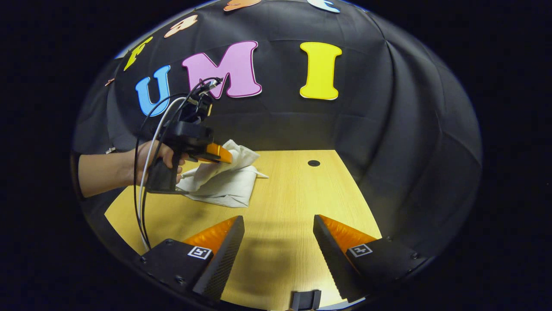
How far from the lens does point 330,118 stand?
58.6 cm

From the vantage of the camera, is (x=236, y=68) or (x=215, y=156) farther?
(x=236, y=68)

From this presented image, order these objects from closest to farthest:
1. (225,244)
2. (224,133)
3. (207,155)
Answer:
(225,244)
(207,155)
(224,133)

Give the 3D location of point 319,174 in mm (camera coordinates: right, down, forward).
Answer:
(174, 71, 547)

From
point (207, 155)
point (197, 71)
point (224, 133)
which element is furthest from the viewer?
point (224, 133)

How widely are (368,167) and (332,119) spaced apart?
35.3cm

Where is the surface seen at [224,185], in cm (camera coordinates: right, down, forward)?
(-19.1, 11.0, 47.5)

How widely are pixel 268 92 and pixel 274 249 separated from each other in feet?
2.054

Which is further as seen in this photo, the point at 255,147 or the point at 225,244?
the point at 255,147

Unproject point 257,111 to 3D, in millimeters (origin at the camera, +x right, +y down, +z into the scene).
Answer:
(-87, -245, 589)

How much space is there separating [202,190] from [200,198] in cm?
3.7

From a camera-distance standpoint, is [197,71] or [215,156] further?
[197,71]

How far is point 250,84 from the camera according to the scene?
1.632ft

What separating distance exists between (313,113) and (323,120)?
6.4cm

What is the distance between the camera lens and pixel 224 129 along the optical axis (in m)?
0.654

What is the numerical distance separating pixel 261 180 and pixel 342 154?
0.479 meters

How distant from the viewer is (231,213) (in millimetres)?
387

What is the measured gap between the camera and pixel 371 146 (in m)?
0.609

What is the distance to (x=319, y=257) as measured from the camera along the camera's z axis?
24.1cm

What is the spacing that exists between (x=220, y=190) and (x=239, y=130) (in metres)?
0.354

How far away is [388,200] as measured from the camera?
481mm

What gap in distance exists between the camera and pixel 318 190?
46.4 centimetres

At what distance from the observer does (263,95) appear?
1.751 feet
